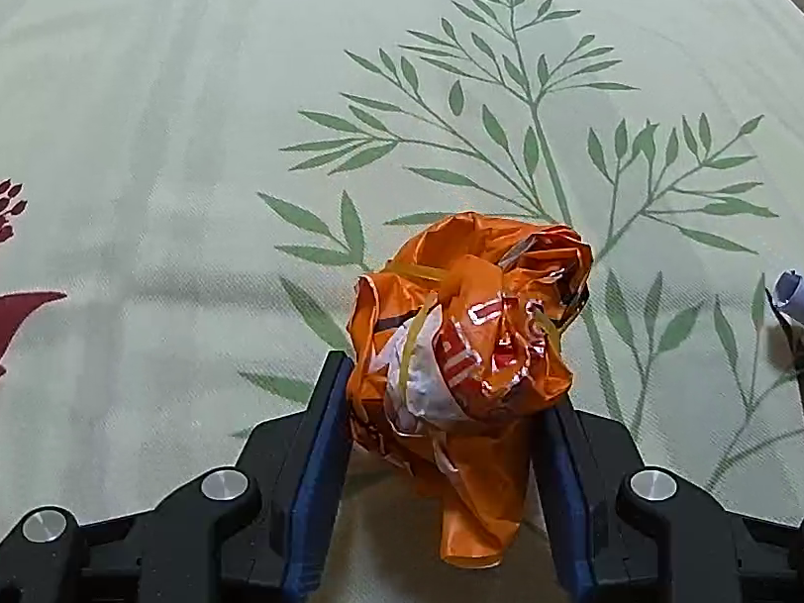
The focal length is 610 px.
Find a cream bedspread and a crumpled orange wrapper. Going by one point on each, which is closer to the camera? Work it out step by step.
Cream bedspread: at (125, 137), depth: about 19.1 cm
Crumpled orange wrapper: at (466, 345), depth: about 8.7 cm
Depths: 8.7 < 19.1
Closer: crumpled orange wrapper
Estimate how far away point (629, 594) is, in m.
0.062
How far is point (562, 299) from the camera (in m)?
0.104
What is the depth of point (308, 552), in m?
0.070
